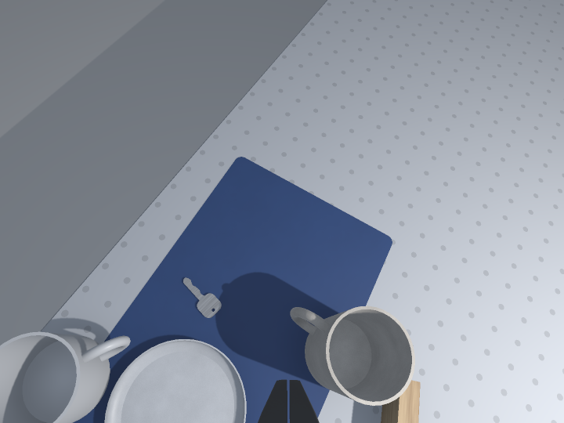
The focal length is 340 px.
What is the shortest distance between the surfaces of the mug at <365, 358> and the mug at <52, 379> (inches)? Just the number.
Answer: 6.6
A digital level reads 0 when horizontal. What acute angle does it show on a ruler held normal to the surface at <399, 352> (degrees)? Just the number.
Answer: 0
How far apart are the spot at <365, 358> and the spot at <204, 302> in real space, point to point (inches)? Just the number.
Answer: 8.1
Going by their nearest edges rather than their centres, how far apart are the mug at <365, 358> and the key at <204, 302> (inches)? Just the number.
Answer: 3.5
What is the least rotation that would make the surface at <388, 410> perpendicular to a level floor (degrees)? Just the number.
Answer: 0
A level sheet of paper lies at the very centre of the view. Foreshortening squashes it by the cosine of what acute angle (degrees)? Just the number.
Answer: 23
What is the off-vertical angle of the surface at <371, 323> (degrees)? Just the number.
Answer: 0
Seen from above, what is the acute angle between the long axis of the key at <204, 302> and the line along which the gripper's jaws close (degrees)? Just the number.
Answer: 45
